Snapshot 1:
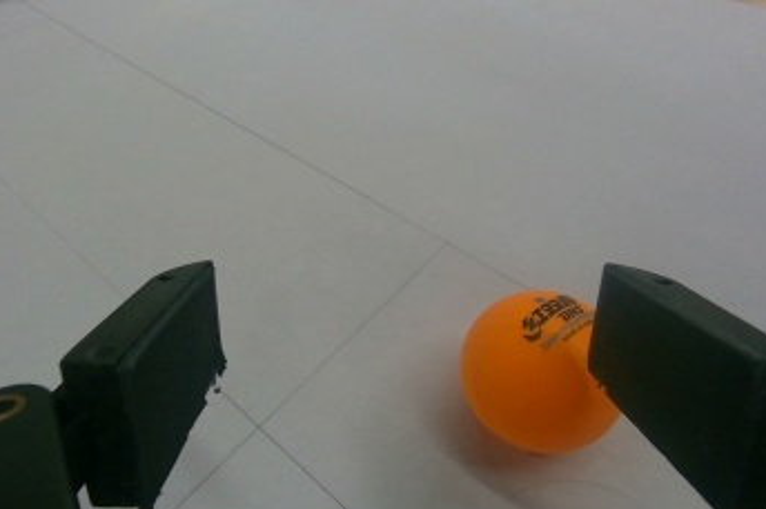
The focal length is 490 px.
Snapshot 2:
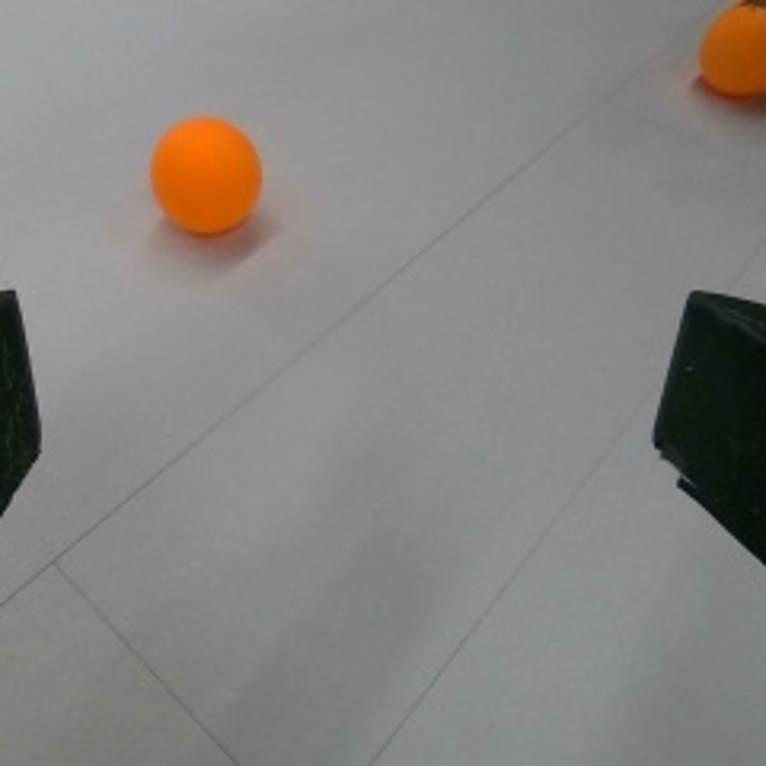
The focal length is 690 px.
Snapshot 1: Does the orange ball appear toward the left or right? right
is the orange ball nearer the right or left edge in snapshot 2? left
